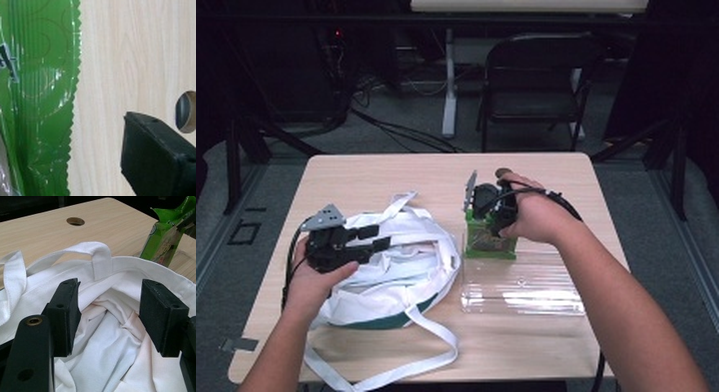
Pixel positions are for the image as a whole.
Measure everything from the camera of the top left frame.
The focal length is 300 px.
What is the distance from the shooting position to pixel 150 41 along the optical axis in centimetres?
32.4

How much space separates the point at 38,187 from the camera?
0.092m

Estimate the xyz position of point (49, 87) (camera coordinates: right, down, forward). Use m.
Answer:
(-0.015, -0.003, 0.094)

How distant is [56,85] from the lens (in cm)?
9.3

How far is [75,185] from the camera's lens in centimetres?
28.0

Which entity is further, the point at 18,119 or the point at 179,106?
the point at 179,106

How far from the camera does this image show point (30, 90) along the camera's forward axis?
0.303ft

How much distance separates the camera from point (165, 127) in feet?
0.316

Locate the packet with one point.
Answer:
(29, 109)

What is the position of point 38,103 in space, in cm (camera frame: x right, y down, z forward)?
(-1.9, 0.2, 9.3)

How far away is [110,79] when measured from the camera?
0.296 meters

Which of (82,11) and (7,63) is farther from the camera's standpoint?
(82,11)

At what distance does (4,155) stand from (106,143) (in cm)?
22.3

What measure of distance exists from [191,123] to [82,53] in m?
0.172

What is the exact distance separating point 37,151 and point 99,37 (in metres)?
0.207

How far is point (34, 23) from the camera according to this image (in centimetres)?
9.0

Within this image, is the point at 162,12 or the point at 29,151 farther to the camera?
the point at 162,12

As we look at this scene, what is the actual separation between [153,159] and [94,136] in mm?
204
